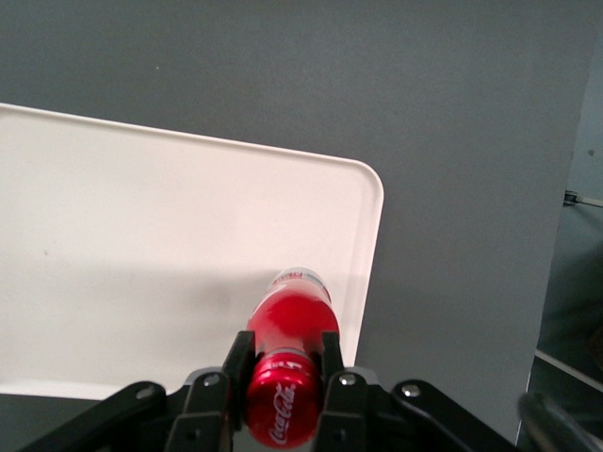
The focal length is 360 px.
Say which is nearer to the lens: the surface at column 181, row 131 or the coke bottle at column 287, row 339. The coke bottle at column 287, row 339.
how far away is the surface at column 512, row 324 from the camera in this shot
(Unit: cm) 39.6 centimetres.
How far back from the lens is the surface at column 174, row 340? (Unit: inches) 13.9 inches.
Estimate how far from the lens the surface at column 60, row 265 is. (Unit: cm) 33.3 centimetres.
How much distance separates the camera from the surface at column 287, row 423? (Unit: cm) 11.9 centimetres.
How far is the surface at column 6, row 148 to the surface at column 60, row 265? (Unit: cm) 11.2 centimetres.
